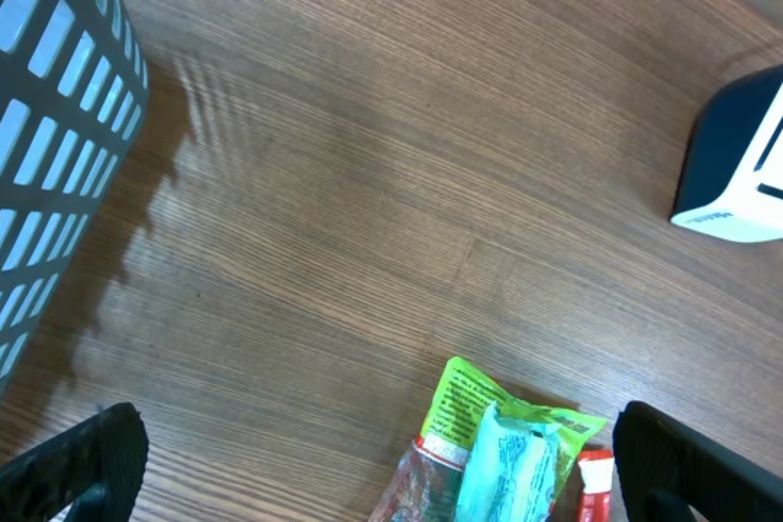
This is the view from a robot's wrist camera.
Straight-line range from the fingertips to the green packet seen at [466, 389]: 10.0 in.
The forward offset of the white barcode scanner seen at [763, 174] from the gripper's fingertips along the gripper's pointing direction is 9.7 in.
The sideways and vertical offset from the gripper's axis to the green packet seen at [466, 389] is 2.3 in to the right and 6.2 in down.
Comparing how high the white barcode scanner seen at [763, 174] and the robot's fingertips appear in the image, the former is higher.
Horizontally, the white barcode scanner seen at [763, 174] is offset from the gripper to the right.
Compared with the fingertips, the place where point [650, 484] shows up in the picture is lower.
